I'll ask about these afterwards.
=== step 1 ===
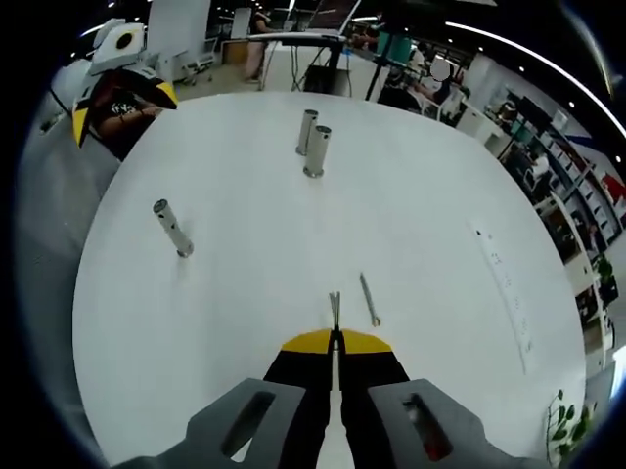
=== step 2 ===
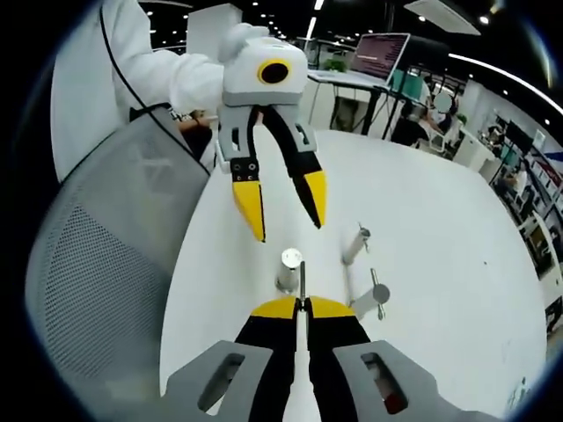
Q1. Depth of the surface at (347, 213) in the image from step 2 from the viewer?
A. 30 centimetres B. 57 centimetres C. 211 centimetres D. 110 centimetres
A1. A

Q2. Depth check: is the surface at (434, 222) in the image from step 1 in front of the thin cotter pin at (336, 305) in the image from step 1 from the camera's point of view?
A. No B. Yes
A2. A

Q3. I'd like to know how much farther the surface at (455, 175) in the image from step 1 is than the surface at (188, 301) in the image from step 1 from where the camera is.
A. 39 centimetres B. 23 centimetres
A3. B

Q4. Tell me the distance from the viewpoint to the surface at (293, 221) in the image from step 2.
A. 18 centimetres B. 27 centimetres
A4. B

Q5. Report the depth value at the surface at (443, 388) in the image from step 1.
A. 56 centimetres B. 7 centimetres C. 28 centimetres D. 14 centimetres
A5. D

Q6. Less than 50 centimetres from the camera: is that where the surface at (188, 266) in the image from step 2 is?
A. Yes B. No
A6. A

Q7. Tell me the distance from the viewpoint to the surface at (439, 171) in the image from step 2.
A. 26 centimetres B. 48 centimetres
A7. B

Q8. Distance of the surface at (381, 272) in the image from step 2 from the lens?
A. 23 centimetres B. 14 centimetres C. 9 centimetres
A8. A

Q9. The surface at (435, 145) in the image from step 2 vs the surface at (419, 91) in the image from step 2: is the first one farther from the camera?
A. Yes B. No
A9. A

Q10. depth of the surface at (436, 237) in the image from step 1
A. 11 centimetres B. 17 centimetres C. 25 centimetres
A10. C

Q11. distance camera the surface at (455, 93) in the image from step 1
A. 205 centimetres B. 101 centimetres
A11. A

